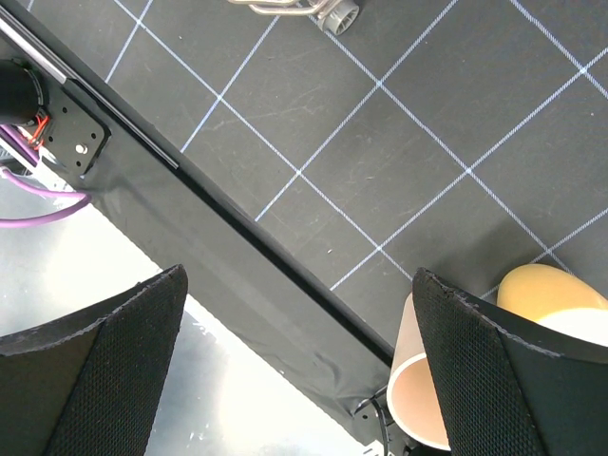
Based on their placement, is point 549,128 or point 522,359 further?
point 549,128

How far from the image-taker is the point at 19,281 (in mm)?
498

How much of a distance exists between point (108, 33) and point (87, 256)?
10.05 inches

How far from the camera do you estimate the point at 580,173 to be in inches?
12.10

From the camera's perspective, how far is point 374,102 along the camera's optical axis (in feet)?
1.07

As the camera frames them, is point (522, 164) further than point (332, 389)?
No

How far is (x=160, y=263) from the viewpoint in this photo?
433 millimetres

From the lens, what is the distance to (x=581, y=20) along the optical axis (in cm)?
27.5

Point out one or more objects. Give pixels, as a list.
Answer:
- tan cup (428,389)

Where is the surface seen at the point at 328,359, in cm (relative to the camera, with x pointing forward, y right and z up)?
(42.3, 2.6, -15.0)

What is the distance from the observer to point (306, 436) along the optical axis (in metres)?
0.47

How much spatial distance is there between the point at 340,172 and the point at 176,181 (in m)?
0.18

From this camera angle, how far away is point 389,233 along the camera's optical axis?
362mm

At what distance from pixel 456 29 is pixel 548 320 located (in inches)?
9.07

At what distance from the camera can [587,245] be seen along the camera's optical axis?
32.4 cm

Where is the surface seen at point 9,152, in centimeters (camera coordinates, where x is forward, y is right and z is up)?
(43.5, -35.1, 8.9)

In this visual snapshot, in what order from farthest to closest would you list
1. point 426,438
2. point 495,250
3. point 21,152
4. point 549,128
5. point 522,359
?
point 21,152 > point 495,250 > point 549,128 > point 426,438 > point 522,359

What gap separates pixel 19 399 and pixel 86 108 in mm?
406
